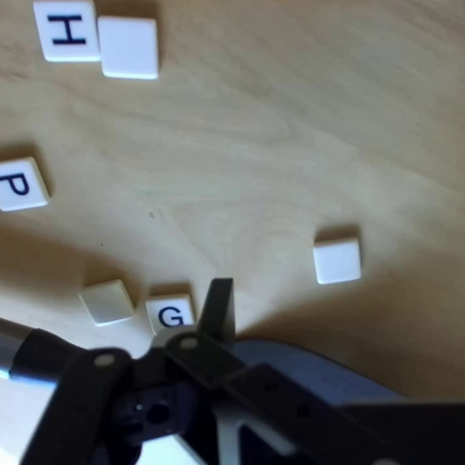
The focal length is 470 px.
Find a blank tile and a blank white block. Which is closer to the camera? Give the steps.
Blank tile: pixel (336, 254), depth ~ 19.7 cm
Blank white block: pixel (130, 59), depth ~ 16.1 cm
Compare the depths: 16.1 < 19.7
Answer: blank white block
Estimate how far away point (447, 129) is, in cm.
17.4
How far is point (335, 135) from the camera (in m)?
0.18
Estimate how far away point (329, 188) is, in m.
0.18
